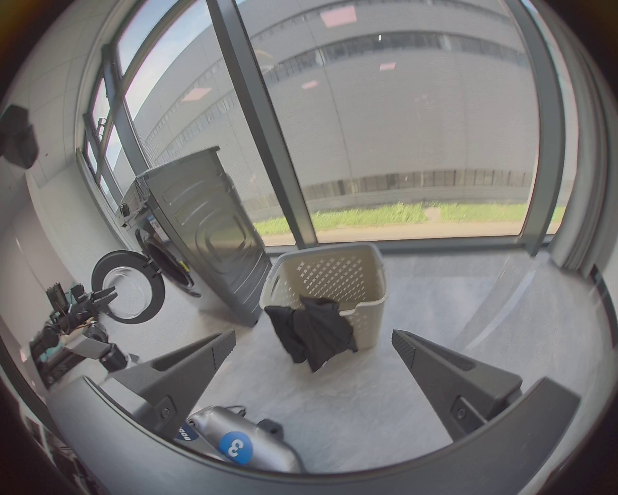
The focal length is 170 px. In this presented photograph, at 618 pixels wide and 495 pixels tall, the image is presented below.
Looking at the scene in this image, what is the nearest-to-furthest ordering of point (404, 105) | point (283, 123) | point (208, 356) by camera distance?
point (208, 356) → point (404, 105) → point (283, 123)

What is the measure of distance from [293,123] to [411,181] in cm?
67.7

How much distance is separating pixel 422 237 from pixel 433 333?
0.593 metres

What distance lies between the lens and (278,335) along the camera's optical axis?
0.514 m

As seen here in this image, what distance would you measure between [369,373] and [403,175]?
90.2 centimetres

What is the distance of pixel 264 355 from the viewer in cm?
68.8

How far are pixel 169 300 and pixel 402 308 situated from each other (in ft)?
6.001

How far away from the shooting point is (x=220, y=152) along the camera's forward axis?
0.924 metres

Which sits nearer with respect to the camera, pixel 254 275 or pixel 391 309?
pixel 391 309

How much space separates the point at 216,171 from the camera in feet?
2.124

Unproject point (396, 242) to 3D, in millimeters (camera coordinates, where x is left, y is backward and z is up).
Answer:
(-548, -976, 29)

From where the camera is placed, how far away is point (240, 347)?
75.2 cm

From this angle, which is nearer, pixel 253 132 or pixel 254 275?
pixel 253 132

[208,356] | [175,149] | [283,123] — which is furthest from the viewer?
[175,149]

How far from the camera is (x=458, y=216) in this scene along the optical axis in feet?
2.475

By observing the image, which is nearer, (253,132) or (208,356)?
(208,356)

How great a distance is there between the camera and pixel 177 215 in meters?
0.492

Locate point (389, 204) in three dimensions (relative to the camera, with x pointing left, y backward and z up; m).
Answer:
(-0.446, -0.860, 0.239)

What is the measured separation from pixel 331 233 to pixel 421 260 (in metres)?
0.589

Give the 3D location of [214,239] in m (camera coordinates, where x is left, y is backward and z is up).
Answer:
(0.397, -0.644, 0.030)

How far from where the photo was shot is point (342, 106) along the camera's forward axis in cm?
61.4

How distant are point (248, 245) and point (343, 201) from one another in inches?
22.90

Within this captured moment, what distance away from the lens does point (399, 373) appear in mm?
475
